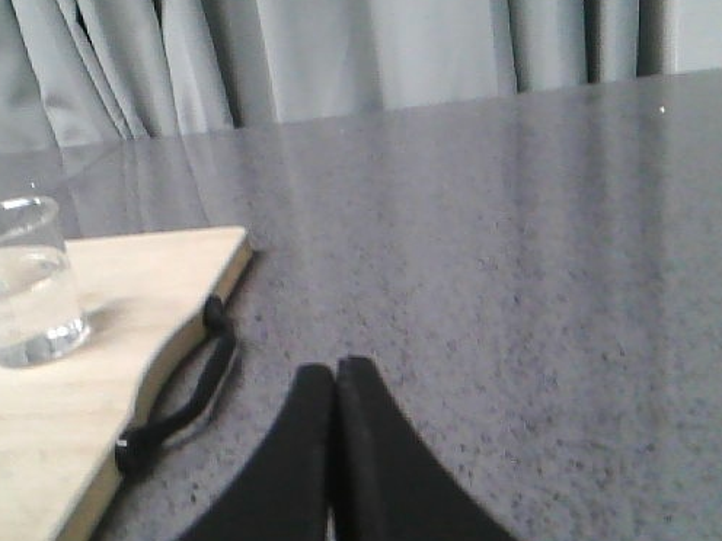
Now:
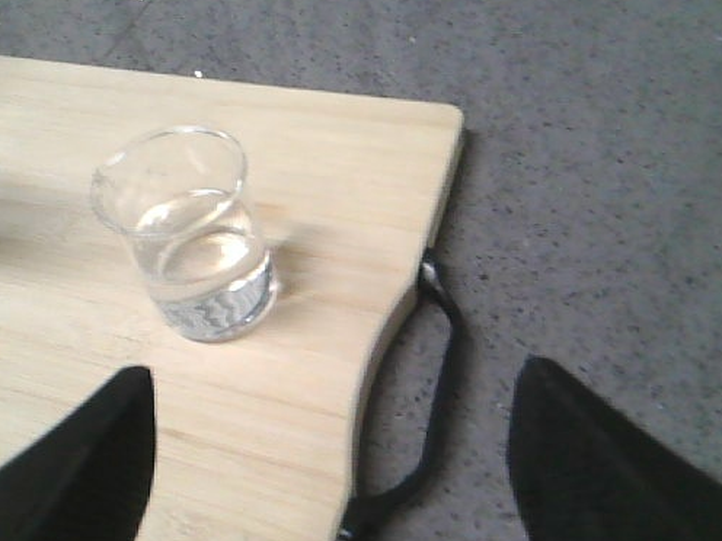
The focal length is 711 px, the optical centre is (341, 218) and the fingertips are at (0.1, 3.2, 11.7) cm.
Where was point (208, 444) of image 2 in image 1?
[18, 415]
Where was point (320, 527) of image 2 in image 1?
[104, 437]
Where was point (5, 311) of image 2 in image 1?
out of view
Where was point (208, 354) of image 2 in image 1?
[25, 372]
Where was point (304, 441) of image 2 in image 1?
[97, 398]
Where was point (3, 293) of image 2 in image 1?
out of view
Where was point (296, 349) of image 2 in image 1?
[97, 357]
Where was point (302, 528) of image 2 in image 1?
[88, 440]
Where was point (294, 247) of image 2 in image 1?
[107, 310]
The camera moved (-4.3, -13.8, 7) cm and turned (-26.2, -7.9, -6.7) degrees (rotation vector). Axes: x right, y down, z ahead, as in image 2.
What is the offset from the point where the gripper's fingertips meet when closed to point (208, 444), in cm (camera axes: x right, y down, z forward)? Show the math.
Match in image 1: (18, 415)
Lens distortion: small
Without the rotation = (18, 415) rotated by (26.2, 7.9, 6.7) degrees = (132, 51)
Disparity in y = 51 − 444 = -393 px
Pixels from centre = 51 − 218 = -167 px
Depth = (focal length × move down − pixels from centre × move ahead) / disparity = (711 × (-13.8) − (-167) × 7) / (-393) = (-9811.8 − (-1169)) / (-393) = -8642.8 / (-393) = 22.0 cm
Right of the camera = (x − centre x) × depth / focal length = (208 − 341) × 22.0 / 711 = -4.1 cm
Down from the camera = (y − centre y) × depth / focal length = (444 − 218) × 22.0 / 711 = 7.0 cm
From the fingertips = (right, down, depth) − fingertips = (-4.1, 7.0, 22.0) − (0.1, 3.2, 11.7) = (-4.2, 3.8, 10.3) cm
Between the fingers? no
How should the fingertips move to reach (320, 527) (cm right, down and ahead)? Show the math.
Match in image 1: (104, 437)
Lens distortion: small
Without the rotation = (104, 437) rotated by (26.2, 7.9, 6.7) degrees = (211, 81)
Disparity in y = 81 − 527 = -446 px
Pixels from centre = 81 − 218 = -137 px
Depth = (focal length × move down − pixels from centre × move ahead) / disparity = (711 × (-13.8) − (-137) × 7) / (-446) = (-9811.8 − (-959)) / (-446) = -8852.8 / (-446) = 19.8 cm
Right of the camera = (x − centre x) × depth / focal length = (320 − 341) × 19.8 / 711 = -0.6 cm
Down from the camera = (y − centre y) × depth / focal length = (527 − 218) × 19.8 / 711 = 8.6 cm
From the fingertips = (right, down, depth) − fingertips = (-0.6, 8.6, 19.8) − (0.1, 3.2, 11.7) = (-0.7, 5.4, 8.1) cm
Between the fingers? no
